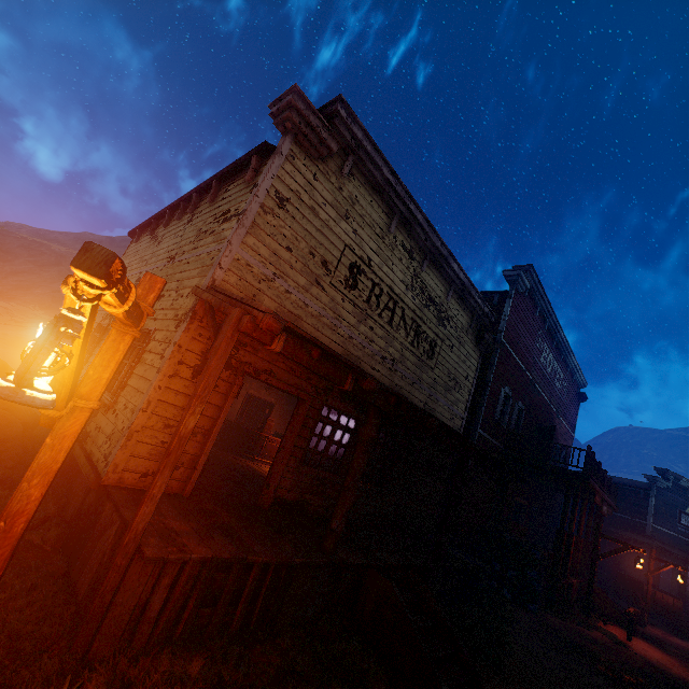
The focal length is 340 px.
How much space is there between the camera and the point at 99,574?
371cm

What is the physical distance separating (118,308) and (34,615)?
368 centimetres

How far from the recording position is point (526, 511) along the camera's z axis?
59.3 ft

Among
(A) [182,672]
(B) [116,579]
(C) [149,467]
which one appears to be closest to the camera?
(A) [182,672]

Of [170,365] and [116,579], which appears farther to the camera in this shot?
[170,365]

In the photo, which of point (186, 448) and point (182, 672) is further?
point (186, 448)

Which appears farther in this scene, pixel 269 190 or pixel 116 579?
pixel 269 190

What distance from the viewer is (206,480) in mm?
7086

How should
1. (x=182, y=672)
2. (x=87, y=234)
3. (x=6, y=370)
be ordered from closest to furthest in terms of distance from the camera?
(x=182, y=672), (x=6, y=370), (x=87, y=234)

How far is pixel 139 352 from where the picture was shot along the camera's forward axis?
6754 millimetres

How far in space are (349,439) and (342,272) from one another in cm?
396

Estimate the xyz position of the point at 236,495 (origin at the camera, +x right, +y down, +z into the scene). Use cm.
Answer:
(-214, 299, 682)

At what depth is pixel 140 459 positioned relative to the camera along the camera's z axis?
511cm

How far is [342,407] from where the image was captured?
8.00m

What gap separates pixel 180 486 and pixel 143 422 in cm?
126

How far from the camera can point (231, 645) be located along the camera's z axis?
4.16m

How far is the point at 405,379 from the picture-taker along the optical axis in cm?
965

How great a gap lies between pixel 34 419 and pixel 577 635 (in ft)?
52.2

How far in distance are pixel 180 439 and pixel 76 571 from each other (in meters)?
2.23

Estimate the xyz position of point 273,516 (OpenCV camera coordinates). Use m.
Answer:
(-1.30, 3.16, 6.35)

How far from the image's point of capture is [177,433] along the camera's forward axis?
12.1ft

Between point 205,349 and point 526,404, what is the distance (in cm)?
1660

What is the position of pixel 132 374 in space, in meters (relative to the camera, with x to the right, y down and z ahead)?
(-3.74, 0.52, 6.09)
